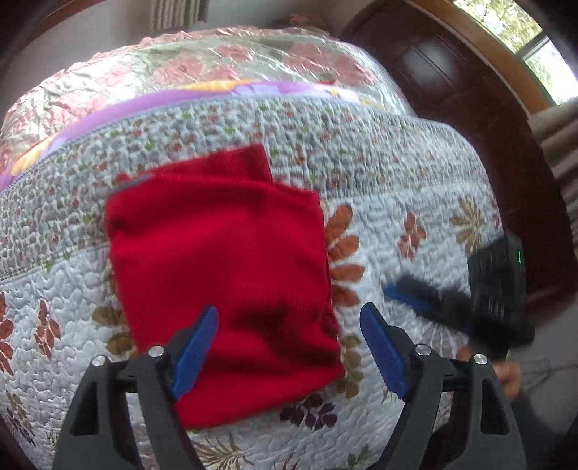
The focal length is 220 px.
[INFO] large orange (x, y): not in the image
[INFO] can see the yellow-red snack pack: 0
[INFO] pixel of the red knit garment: (224, 274)
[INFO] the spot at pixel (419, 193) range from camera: 34.1 centimeters
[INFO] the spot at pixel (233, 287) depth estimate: 20.6 centimeters
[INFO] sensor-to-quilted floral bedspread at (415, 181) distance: 34.2 centimeters
